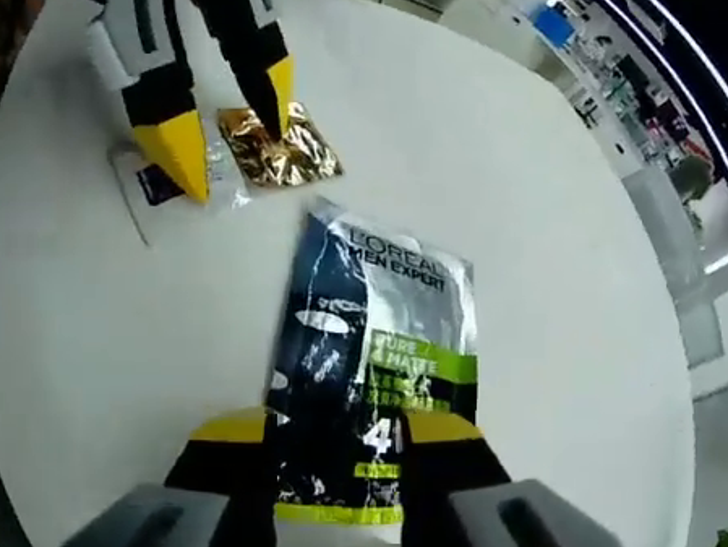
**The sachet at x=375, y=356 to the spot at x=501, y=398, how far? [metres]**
0.10 m

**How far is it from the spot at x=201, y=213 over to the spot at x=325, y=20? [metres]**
0.28 m

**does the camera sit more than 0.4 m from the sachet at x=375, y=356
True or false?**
false

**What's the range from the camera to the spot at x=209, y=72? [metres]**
0.18 m

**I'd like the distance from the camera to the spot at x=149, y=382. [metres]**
0.11 m

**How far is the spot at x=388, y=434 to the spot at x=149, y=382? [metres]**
0.11 m

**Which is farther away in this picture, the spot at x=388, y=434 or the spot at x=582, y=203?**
the spot at x=582, y=203

